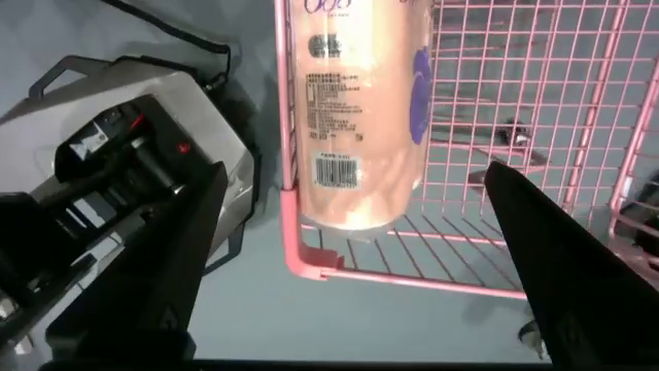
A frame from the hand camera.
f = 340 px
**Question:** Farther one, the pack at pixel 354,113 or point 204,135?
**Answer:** point 204,135

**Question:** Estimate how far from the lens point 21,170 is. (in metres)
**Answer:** 0.817

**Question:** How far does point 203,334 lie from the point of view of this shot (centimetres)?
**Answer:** 123.0

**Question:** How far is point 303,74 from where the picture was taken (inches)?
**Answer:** 8.6

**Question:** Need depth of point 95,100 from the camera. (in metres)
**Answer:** 0.725

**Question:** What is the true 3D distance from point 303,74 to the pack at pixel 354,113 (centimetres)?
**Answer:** 4.3

